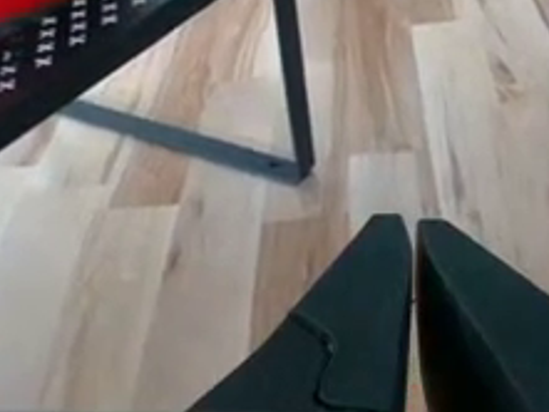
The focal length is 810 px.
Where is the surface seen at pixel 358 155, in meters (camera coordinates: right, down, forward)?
(0.047, -0.028, 0.435)

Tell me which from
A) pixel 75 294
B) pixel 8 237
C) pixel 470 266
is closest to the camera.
pixel 470 266

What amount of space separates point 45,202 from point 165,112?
0.306 ft

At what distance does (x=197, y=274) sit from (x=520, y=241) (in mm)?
150

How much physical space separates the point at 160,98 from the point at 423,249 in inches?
16.89

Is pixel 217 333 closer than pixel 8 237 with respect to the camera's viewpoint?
Yes

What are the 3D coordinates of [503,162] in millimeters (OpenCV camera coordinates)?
(120, -23, 412)

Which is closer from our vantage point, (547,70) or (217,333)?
(217,333)

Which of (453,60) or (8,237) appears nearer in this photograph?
(8,237)

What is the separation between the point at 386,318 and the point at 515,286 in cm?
1.6

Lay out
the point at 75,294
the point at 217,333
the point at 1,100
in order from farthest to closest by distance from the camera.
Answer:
the point at 75,294
the point at 217,333
the point at 1,100

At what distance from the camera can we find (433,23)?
53.5 cm

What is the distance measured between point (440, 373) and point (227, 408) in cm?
3.4

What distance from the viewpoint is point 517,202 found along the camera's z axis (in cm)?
38.6

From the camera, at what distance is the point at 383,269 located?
3.46 inches

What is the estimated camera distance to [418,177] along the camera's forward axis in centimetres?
41.3

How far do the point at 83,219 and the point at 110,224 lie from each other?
0.63 inches

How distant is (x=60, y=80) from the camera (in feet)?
0.873

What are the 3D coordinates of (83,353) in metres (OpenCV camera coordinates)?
(-0.080, 0.062, 0.356)

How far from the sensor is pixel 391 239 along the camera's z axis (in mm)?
97

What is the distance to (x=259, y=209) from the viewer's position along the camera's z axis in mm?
412

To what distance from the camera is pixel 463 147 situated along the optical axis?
16.75 inches

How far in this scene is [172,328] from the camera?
35.8cm
